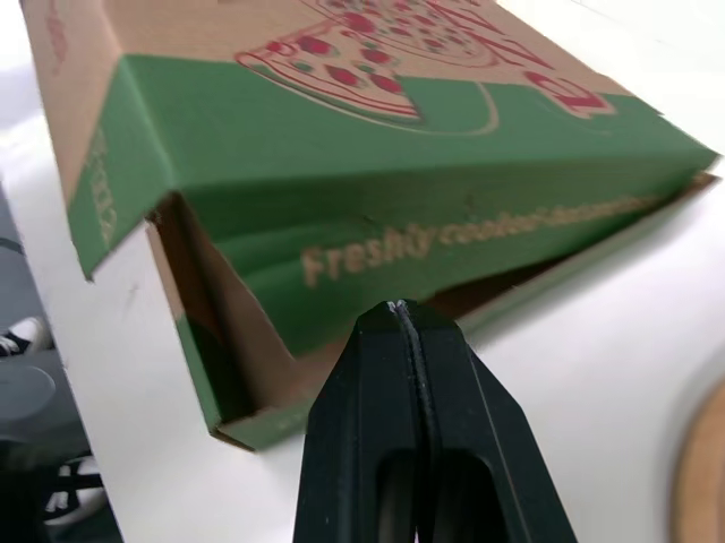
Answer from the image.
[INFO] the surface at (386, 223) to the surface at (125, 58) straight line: 6.3 cm
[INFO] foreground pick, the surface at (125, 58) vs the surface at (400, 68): The surface at (125, 58)
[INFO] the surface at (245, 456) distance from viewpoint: 18.4 cm
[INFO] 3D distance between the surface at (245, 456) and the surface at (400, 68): 15.9 cm
